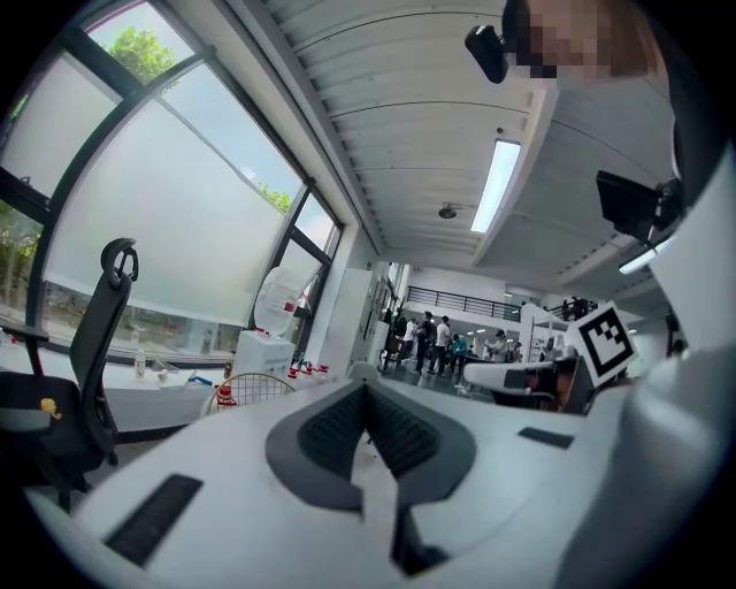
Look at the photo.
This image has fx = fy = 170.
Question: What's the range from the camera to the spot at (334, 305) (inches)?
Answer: 90.0

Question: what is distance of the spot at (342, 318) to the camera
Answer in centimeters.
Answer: 221.0

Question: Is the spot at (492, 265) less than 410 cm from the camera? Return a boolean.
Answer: True

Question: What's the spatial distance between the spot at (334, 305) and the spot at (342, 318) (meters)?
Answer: 0.213

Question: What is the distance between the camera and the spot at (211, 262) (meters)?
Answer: 1.061

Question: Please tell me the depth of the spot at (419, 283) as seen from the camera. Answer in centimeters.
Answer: 503.8

